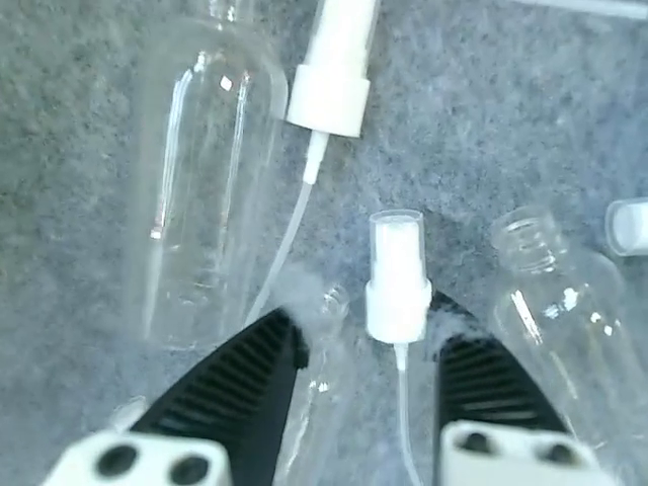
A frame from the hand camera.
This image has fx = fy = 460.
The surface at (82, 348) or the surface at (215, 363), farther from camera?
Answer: surface at (82, 348)
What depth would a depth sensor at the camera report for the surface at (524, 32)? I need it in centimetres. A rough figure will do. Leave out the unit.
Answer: 13
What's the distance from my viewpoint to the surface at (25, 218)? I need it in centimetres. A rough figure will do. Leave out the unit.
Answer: 18
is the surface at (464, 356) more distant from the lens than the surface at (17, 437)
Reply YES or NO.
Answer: NO
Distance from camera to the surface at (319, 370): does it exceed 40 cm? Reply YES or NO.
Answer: NO
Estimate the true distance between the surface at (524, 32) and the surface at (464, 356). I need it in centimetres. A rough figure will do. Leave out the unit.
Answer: 10
